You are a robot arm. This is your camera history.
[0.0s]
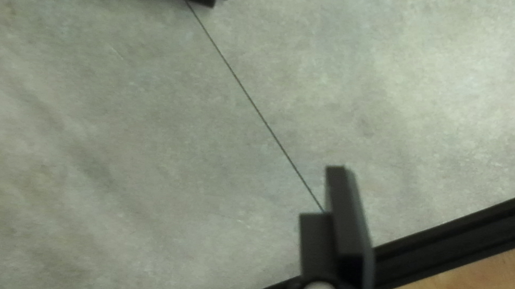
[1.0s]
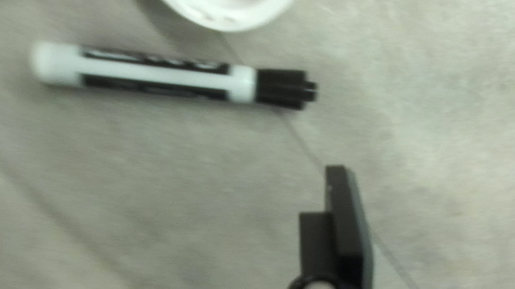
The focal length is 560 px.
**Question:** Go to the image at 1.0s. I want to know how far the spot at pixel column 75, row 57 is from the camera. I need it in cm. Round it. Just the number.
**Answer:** 22

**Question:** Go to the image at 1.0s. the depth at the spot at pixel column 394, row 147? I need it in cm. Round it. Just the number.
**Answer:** 26

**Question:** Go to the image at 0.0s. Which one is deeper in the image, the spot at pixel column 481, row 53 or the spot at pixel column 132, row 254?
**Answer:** spot at pixel column 132, row 254

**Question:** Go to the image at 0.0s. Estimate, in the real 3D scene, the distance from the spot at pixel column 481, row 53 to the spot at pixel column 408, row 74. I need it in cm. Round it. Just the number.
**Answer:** 3

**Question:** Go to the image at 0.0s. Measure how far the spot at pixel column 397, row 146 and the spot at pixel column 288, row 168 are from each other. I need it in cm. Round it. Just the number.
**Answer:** 6

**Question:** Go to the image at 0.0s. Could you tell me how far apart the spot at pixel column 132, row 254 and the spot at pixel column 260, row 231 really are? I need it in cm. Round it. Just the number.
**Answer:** 8

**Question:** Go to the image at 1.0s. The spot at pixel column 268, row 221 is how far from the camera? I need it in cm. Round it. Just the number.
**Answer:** 27

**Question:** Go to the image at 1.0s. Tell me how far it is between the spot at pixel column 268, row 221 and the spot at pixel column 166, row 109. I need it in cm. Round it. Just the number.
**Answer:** 7

